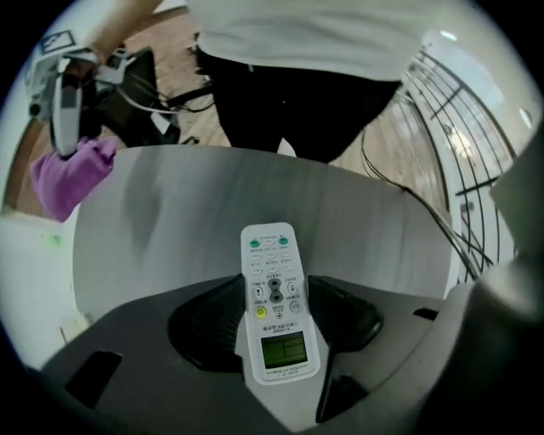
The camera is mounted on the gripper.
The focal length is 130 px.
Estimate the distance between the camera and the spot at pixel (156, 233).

Maybe 14.7 centimetres.

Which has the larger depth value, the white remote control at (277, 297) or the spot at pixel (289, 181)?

I think the spot at pixel (289, 181).

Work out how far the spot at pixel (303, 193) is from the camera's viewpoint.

Roughly 14.4 centimetres.

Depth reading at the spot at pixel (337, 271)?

Roughly 12.3 centimetres from the viewpoint.

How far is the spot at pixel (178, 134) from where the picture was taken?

Approximately 68.7 centimetres.

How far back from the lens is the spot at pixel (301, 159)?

Its depth is about 15.4 centimetres.

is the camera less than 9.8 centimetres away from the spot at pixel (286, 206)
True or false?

False

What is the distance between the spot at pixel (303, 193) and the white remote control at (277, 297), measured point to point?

About 10.9 centimetres, straight-line.

